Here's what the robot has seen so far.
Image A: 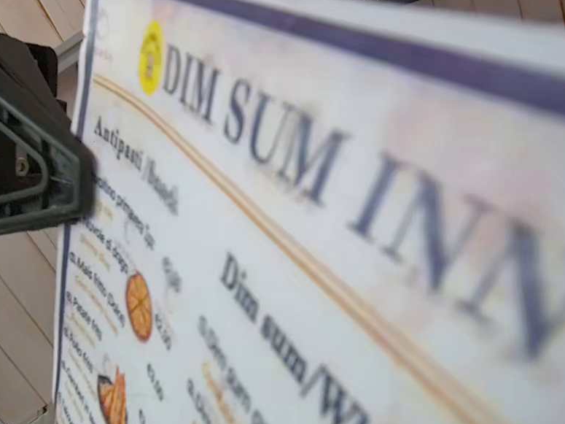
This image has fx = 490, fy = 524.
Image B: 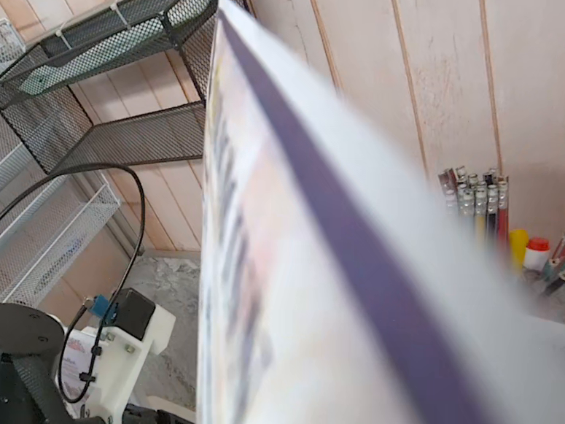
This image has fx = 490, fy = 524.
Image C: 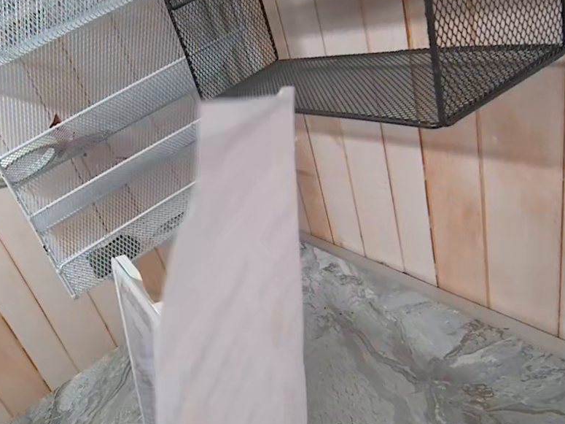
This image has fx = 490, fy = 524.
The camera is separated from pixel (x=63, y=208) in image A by 4.9 in.
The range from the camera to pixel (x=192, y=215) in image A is 3.3 in.
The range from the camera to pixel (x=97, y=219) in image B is 30.0 in.
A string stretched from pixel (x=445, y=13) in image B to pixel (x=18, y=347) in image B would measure 17.1 in.
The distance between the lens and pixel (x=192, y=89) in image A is 3.3 in.
